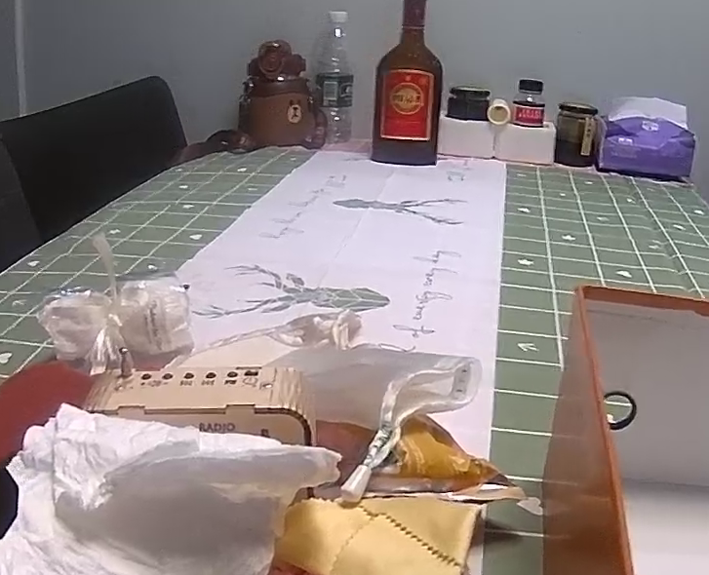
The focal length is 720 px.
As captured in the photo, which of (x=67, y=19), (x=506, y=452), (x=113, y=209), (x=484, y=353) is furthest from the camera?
(x=67, y=19)

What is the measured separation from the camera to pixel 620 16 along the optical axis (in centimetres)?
109.0

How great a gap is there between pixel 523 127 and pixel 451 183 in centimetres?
21.9

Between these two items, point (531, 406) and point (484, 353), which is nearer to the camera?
point (531, 406)

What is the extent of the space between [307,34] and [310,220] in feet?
1.73

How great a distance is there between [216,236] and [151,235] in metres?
0.07

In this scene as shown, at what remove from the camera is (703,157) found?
1.14 metres

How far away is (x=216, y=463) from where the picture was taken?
10.23 inches

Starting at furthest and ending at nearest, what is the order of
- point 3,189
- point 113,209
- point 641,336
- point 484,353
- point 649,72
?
point 649,72
point 113,209
point 3,189
point 484,353
point 641,336

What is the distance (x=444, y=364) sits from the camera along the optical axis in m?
0.38

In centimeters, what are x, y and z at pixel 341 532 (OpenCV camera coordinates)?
(-0.6, 9.8, 28.4)

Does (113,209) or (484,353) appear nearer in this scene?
(484,353)

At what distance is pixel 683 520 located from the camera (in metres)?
0.35

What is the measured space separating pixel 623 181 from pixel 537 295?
51.0cm

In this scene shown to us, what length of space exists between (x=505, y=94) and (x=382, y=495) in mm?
978

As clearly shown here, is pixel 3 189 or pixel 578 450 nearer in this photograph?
pixel 578 450

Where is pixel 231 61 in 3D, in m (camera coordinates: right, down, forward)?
(-0.222, -0.401, 1.243)

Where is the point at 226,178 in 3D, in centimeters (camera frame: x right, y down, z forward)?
(-17.7, -15.3, 99.9)

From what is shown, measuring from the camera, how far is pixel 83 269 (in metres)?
0.69

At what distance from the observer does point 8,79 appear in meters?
1.33

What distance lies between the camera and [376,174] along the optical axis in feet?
3.31

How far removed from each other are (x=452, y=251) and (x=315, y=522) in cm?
46.9

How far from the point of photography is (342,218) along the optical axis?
82.2 cm
